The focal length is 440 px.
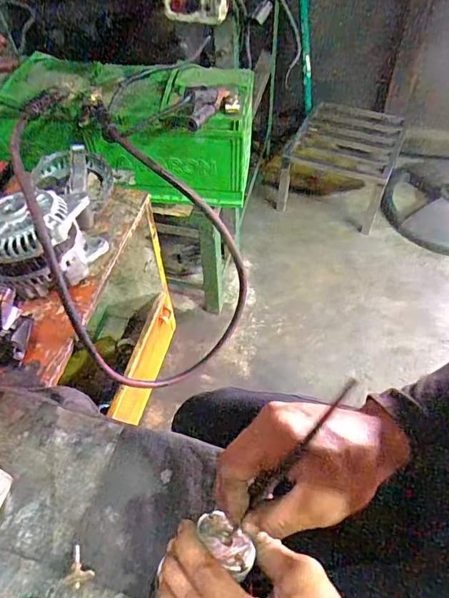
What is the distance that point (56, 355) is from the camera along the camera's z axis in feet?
2.04

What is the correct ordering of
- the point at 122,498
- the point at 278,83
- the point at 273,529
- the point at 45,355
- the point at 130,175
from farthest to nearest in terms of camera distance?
the point at 278,83
the point at 130,175
the point at 45,355
the point at 122,498
the point at 273,529

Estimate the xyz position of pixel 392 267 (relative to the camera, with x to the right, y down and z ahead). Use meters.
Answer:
(0.504, -0.097, 1.344)

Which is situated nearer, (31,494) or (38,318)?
(31,494)

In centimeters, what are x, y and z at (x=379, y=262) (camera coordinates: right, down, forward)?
(46.7, -11.2, 134.6)

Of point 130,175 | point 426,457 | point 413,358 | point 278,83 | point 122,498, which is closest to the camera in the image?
point 426,457

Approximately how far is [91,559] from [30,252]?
1.212ft

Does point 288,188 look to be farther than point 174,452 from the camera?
Yes

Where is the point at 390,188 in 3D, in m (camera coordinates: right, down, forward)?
(0.573, -0.386, 1.534)

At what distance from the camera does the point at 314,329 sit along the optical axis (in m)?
1.21

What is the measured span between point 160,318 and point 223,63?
1.877 ft

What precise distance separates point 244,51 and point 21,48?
448 mm

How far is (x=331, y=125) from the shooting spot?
135.3 cm

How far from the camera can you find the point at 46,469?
0.46 m

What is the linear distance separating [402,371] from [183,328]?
1.860 feet

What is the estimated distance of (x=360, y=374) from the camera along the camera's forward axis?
1.12m

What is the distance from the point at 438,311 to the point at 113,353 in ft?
2.92

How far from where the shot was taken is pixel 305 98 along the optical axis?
146.2 cm

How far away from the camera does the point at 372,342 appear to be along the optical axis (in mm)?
1176

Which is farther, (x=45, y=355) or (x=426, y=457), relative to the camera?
(x=45, y=355)

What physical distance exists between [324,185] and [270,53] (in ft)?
1.59

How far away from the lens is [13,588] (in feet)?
1.32

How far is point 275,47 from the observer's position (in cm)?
104.3
